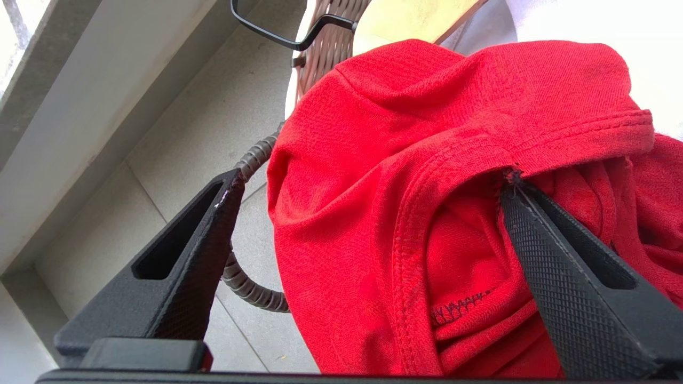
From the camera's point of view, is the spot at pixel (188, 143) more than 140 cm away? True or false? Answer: false
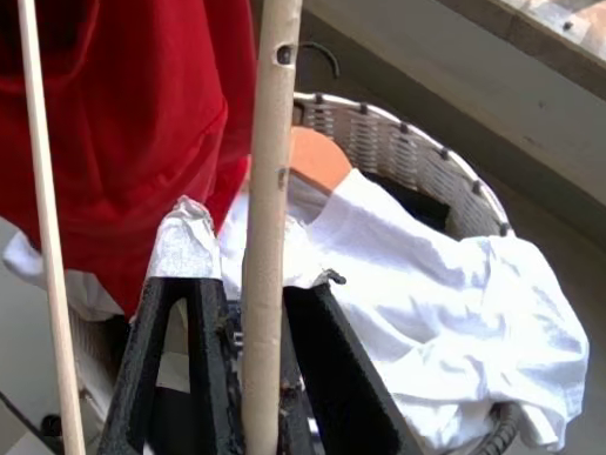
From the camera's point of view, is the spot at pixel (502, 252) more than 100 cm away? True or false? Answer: false
